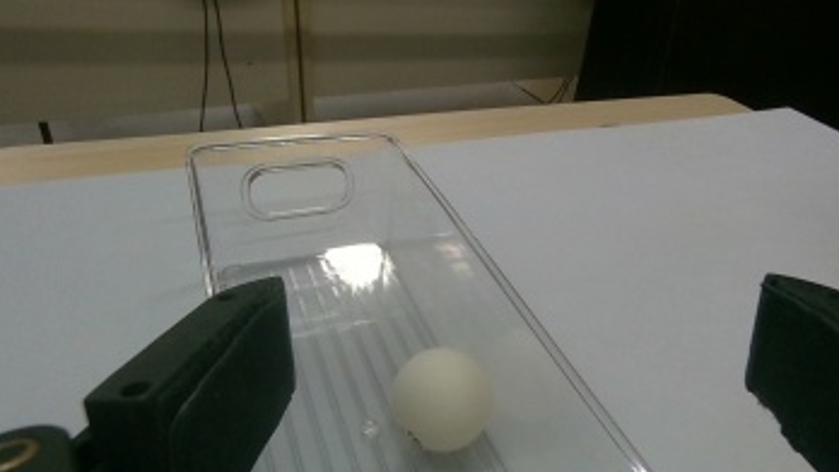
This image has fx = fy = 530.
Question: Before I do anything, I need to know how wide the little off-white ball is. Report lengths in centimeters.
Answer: Just about 4.0 centimetres.

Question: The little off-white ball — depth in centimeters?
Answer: The depth is 20.1 centimetres.

